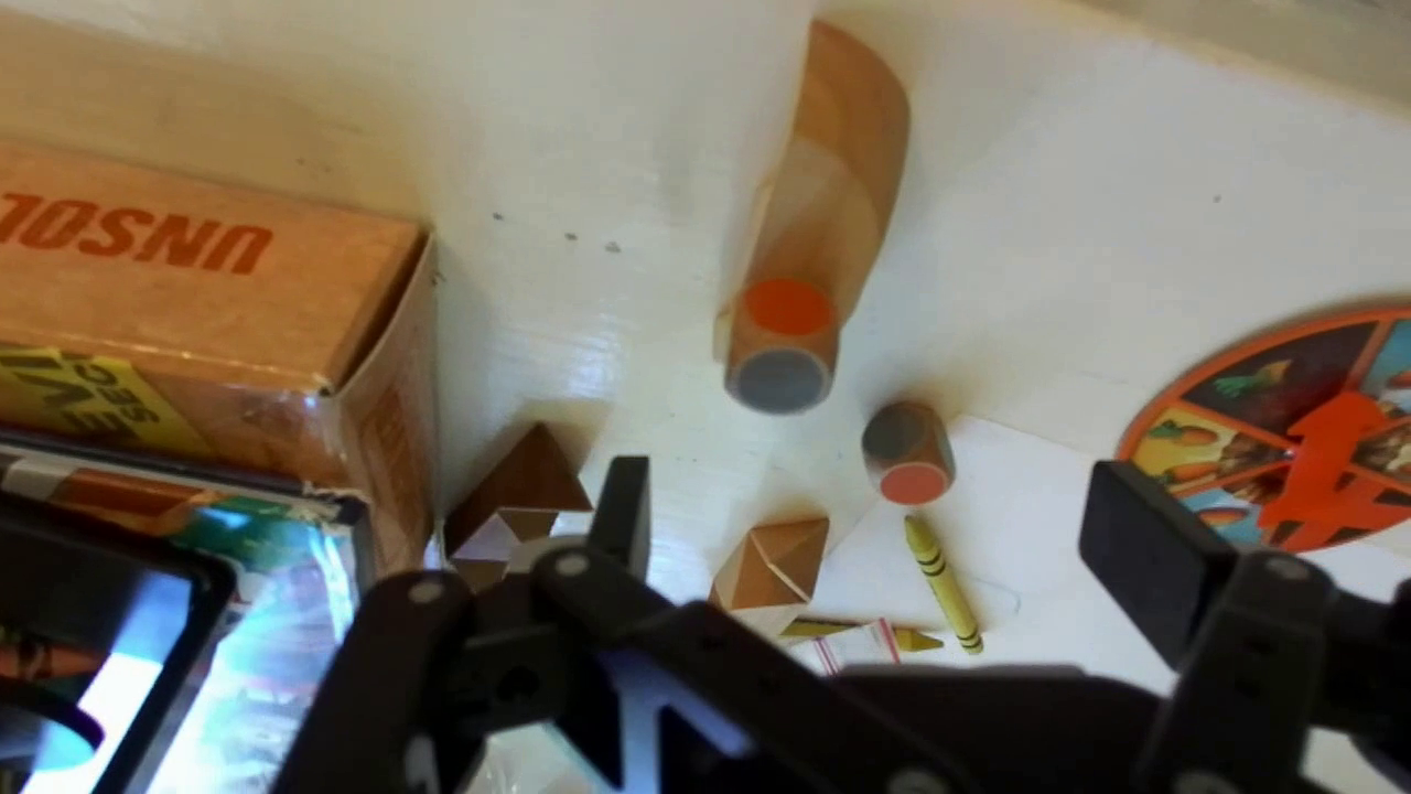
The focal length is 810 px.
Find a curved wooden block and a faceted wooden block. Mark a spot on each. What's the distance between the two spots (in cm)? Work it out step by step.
Curved wooden block: pixel (832, 188), depth ≈ 13.7 cm
Faceted wooden block: pixel (771, 569), depth ≈ 24.1 cm
Difference across the image ≈ 8.7 cm
Depth difference = 24.1 - 13.7 = 10.4 cm
Straight-line distance = sqrt(difference across the image^2 + depth difference^2) = sqrt(8.7^2 + 10.4^2) = 13.6 cm
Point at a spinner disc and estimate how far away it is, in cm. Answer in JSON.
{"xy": [1280, 425], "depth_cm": 19.7}
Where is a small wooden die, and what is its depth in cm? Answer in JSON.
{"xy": [908, 451], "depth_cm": 19.7}
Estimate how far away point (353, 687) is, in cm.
9.0
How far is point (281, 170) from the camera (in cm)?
16.8
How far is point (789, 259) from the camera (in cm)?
14.4
